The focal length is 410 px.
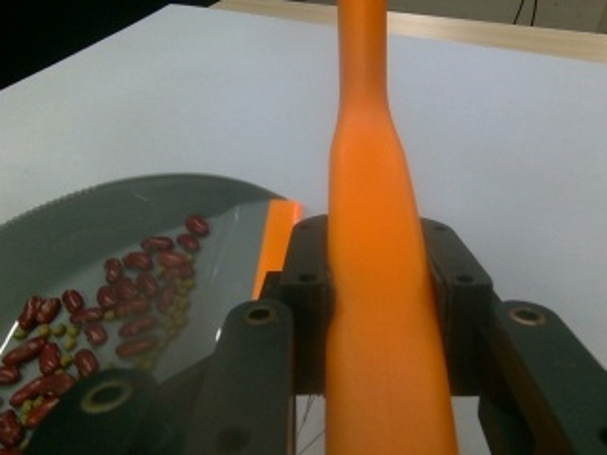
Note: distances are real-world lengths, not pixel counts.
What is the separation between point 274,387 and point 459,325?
40mm

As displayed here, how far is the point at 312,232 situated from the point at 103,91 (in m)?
0.35

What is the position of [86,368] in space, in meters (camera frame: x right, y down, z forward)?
(-0.091, 0.060, 0.180)

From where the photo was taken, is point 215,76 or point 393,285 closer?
point 393,285

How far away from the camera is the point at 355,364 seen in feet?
0.24

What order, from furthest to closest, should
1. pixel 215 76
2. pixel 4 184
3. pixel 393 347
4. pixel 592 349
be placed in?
pixel 215 76, pixel 4 184, pixel 592 349, pixel 393 347

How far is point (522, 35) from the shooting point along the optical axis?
14.75 inches

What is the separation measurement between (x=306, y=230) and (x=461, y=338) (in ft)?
0.16

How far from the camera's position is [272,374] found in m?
0.06

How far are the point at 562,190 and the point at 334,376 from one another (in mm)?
192

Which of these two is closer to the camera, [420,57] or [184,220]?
[184,220]

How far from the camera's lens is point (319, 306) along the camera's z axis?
0.08 meters

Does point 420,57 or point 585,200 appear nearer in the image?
point 585,200

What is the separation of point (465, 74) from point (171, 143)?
22.2 cm

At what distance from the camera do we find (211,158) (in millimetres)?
280

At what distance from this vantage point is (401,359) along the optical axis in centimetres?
7.4

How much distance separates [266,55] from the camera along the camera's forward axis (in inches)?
14.91

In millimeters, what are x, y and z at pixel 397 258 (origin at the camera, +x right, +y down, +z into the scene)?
(21, 7, 89)

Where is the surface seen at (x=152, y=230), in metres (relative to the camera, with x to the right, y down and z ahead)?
(-0.075, 0.001, 0.213)

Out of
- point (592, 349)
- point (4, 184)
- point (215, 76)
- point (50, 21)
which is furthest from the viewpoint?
point (50, 21)

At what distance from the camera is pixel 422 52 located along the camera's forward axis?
1.105ft

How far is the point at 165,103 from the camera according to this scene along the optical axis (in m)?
0.34

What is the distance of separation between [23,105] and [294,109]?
0.841 ft
